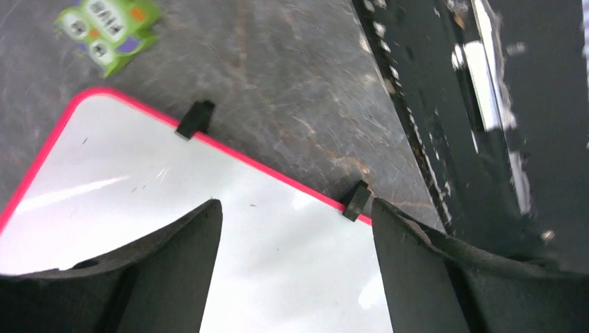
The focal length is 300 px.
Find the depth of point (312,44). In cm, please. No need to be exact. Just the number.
22
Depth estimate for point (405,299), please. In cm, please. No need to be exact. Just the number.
10
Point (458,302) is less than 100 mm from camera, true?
Yes.
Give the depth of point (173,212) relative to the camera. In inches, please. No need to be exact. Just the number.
9
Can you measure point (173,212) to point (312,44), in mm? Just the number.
170
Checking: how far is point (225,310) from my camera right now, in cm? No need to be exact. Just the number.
25
